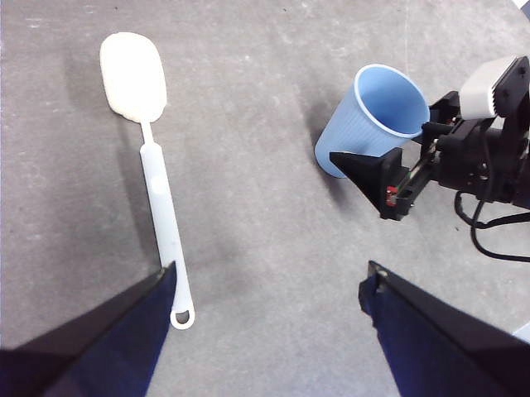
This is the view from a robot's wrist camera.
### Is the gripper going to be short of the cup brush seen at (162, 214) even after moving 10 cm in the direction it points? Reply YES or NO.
YES.

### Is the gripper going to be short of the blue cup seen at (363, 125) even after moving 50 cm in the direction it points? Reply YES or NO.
NO.

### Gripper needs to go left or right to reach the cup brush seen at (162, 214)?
The answer is left.

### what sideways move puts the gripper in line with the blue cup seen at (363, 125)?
It comes to 86 mm to the right.

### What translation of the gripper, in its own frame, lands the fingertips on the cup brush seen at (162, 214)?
Move the gripper 94 mm to the left, 56 mm down and 188 mm forward.

